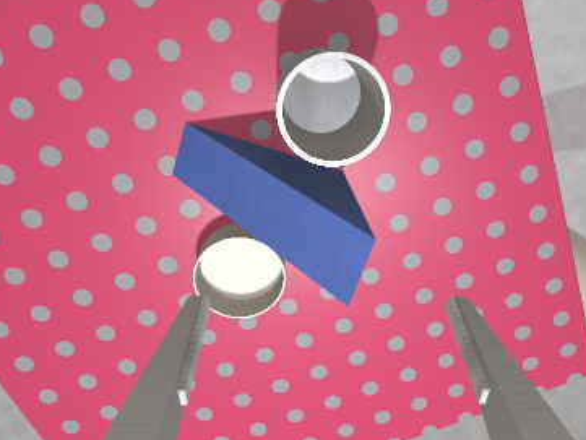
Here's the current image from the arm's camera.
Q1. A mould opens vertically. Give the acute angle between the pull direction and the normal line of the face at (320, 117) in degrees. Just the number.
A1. 0

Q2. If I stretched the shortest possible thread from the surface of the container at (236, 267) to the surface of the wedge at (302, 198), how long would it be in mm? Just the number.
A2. 21

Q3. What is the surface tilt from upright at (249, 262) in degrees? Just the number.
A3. 90

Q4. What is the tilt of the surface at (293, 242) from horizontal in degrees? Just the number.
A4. 46

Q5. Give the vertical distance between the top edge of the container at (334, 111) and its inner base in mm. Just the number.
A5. 80

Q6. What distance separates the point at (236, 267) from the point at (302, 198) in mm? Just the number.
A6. 132

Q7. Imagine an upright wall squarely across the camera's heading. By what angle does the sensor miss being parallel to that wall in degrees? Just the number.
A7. 67

